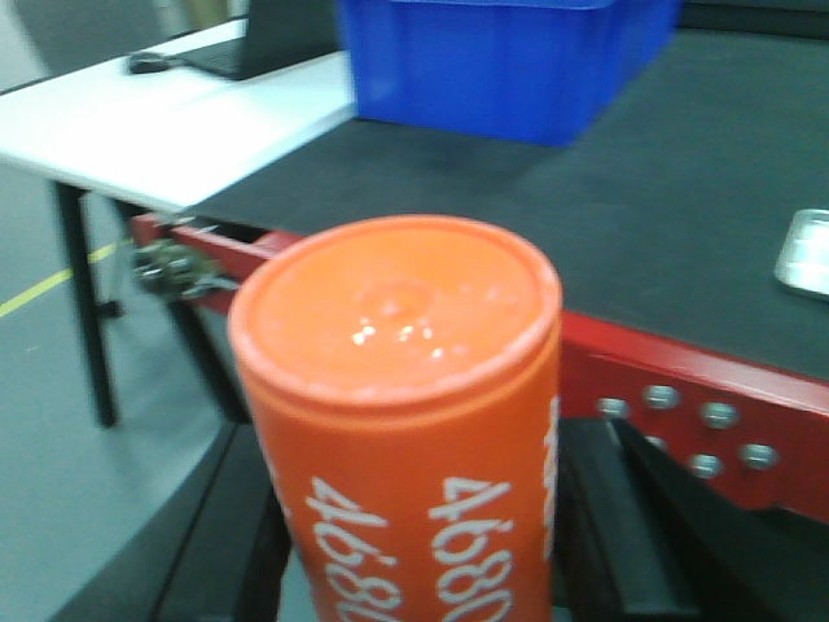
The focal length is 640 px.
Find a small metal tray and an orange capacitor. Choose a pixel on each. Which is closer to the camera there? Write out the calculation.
Small metal tray: at (806, 253), depth ≈ 56.5 cm
Orange capacitor: at (408, 415), depth ≈ 7.5 cm
Depths: 7.5 < 56.5
Answer: orange capacitor
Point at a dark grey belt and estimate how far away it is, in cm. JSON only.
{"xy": [570, 195], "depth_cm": 69.7}
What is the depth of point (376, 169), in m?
0.775
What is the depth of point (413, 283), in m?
0.095
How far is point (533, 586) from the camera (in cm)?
10.0
